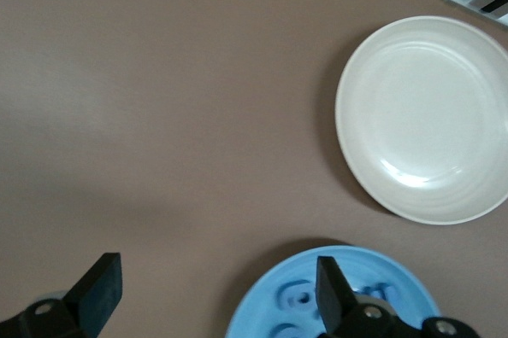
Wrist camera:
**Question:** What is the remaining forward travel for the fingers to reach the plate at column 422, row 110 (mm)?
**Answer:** 174

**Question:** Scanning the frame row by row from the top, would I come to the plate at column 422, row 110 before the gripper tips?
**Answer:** yes

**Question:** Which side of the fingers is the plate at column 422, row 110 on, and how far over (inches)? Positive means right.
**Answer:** 7.6

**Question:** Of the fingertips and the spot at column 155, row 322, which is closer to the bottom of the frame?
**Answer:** the spot at column 155, row 322

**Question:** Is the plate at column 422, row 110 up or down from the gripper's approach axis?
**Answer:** up

